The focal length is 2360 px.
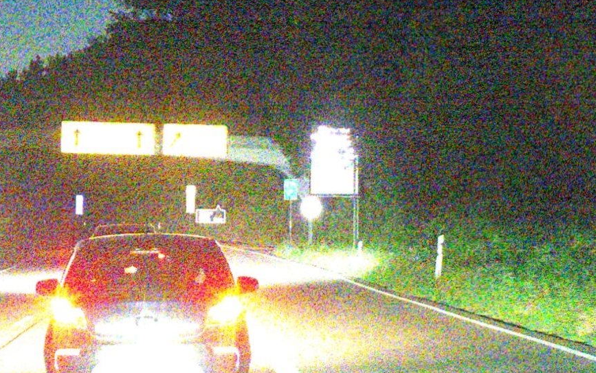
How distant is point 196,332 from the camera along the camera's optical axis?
17.2m

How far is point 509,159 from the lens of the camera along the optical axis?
211ft

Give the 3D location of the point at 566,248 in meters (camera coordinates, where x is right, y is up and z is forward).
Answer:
(5.53, -1.27, 48.65)

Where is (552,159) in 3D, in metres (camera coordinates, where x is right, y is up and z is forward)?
(6.18, 0.66, 57.65)

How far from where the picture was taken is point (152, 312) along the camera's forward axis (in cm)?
1723

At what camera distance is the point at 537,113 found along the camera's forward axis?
195ft

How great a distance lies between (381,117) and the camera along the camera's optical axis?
79829mm

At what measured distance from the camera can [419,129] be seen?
7020 centimetres

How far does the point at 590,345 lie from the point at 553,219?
26560mm

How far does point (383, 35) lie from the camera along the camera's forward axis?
76903mm

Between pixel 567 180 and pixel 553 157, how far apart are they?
1.27 m

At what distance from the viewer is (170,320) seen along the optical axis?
56.7 ft

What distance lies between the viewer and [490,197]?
64772 mm

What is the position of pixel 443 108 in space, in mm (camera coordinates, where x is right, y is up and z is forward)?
(4277, 2283, 69996)
